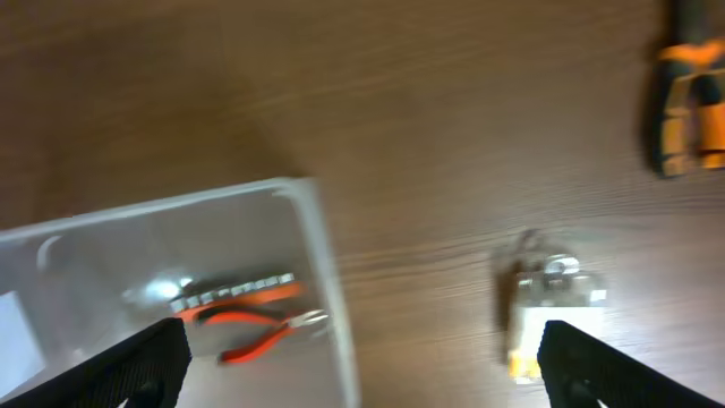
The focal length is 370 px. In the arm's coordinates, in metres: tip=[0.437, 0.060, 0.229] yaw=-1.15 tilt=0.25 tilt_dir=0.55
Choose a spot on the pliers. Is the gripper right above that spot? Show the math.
Pliers: at (691, 75)
Spot straight below the gripper: (369, 193)
Gap right in the image: about 0.246 m
Gap up in the image: about 0.098 m
Image right, in the arm's axes = (cos(yaw), sin(yaw)) = (cos(-1.15), sin(-1.15)) = (0.408, -0.913)
Image up, in the arm's axes = (-sin(yaw), cos(yaw)) = (0.913, 0.408)
Move = gap right * image right + gap up * image up = 0.246 * (0.408, -0.913) + 0.098 * (0.913, 0.408) = (0.190, -0.185) m
Goal = tip + move = (0.437, 0.060) + (0.190, -0.185) = (0.627, -0.125) m
Length of the move = sqrt(0.190^2 + (-0.185)^2) = 0.265 m
Lined up (within 0.02 m)? 0.265 >= 0.02, so no
